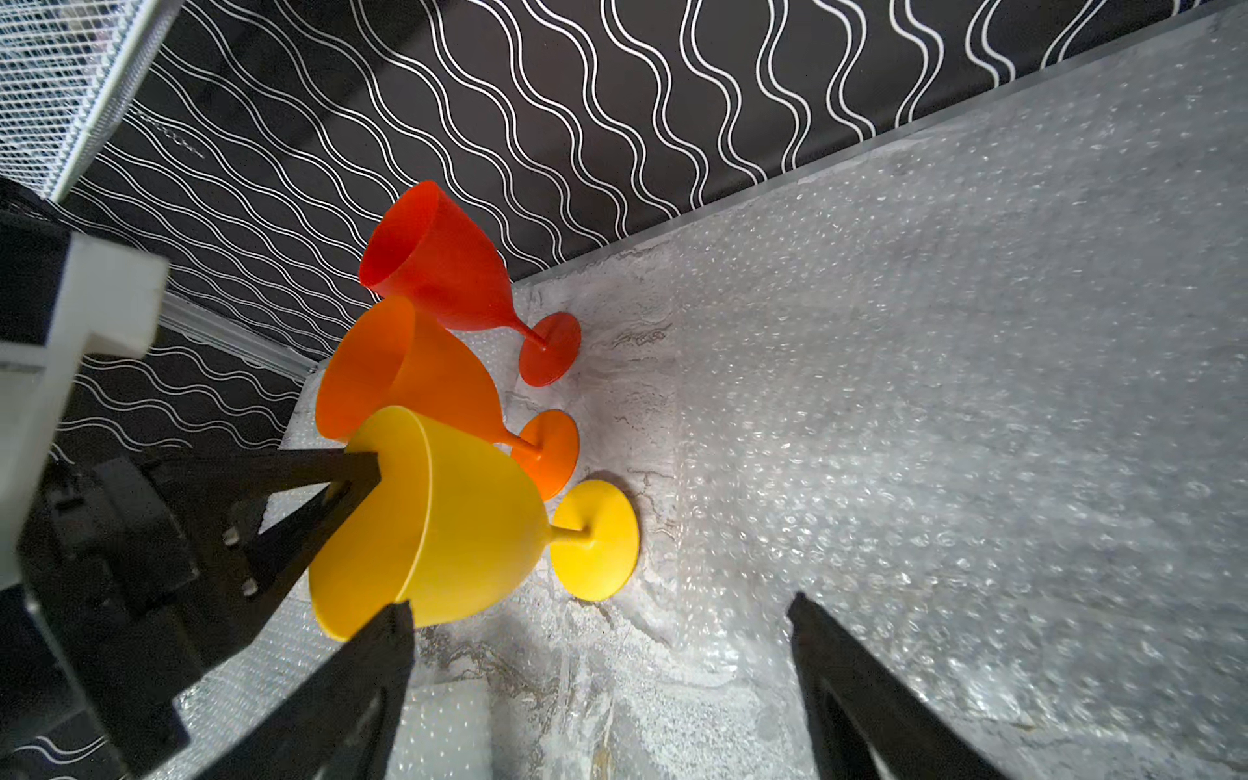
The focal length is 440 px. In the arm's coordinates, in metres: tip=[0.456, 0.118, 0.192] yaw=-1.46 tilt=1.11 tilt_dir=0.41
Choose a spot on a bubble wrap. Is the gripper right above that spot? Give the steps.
Bubble wrap: at (903, 385)
Going straight down, the gripper lands at: (794, 662)
Error right in the picture: about 0.087 m
Error up in the picture: about 0.124 m
Picture right, in the arm's axes = (cos(yaw), sin(yaw)) = (cos(-1.46), sin(-1.46)) = (0.111, -0.994)
Picture up, in the arm's axes = (-sin(yaw), cos(yaw)) = (0.994, 0.111)
Move = error right * picture right + error up * picture up = 0.087 * (0.111, -0.994) + 0.124 * (0.994, 0.111) = (0.133, -0.073) m
Target = tip + move = (0.456, 0.118) + (0.133, -0.073) = (0.589, 0.045) m
Distance to move = sqrt(0.133^2 + (-0.073)^2) = 0.152 m
Lined up (within 0.02 m)? 0.152 >= 0.02, so no
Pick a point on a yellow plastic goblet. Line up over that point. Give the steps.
Yellow plastic goblet: at (448, 534)
Going straight down, the gripper lands at: (794, 662)
Error right in the picture: about -0.098 m
Error up in the picture: about 0.040 m
Picture right, in the arm's axes = (cos(yaw), sin(yaw)) = (cos(-1.46), sin(-1.46)) = (0.111, -0.994)
Picture up, in the arm's axes = (-sin(yaw), cos(yaw)) = (0.994, 0.111)
Move = error right * picture right + error up * picture up = -0.098 * (0.111, -0.994) + 0.040 * (0.994, 0.111) = (0.029, 0.102) m
Target = tip + move = (0.456, 0.118) + (0.029, 0.102) = (0.485, 0.220) m
Distance to move = sqrt(0.029^2 + 0.102^2) = 0.106 m
Lined up to begin with (within 0.02 m)? 0.106 >= 0.02, so no
